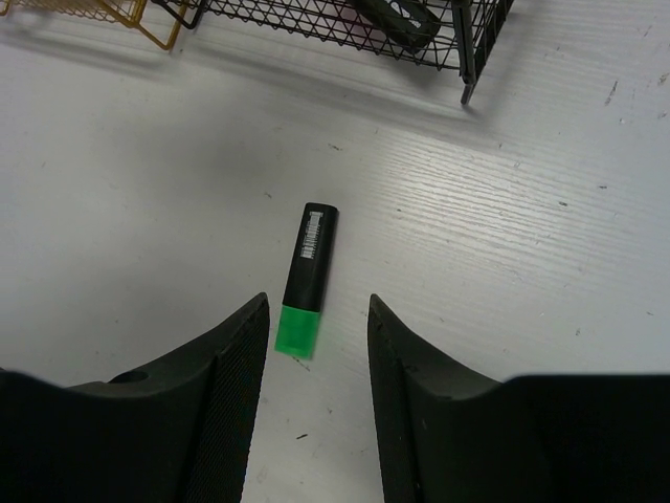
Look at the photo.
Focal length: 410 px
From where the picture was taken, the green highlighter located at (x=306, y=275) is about 277 mm away.
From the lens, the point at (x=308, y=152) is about 301 mm away.
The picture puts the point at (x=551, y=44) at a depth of 247 mm.
